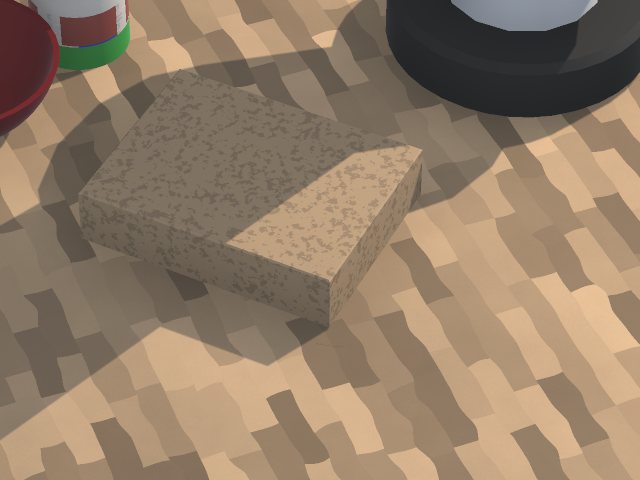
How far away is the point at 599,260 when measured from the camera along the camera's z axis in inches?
51.43

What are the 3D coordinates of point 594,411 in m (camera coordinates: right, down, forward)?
(0.123, 0.077, 1.237)

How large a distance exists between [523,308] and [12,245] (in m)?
0.244

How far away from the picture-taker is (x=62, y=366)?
1255mm

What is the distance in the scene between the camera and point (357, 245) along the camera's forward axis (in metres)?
1.272

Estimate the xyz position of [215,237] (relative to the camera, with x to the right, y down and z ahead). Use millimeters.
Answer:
(-48, -1, 1272)

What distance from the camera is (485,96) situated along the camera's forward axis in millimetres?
1368

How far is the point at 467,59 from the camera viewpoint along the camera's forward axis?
53.52 inches

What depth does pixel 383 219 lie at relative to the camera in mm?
1296

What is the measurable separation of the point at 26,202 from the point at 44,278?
2.10 inches

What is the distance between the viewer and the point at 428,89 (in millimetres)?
1387

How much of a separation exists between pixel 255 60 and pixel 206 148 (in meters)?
0.107

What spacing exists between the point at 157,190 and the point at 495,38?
195mm

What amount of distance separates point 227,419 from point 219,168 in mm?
135

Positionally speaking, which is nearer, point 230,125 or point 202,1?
point 230,125

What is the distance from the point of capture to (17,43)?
1389 millimetres

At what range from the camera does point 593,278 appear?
1.298 meters

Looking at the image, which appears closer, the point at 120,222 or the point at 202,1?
the point at 120,222

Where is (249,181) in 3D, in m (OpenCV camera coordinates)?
(-0.033, -0.028, 1.299)

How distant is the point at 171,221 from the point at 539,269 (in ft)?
0.575
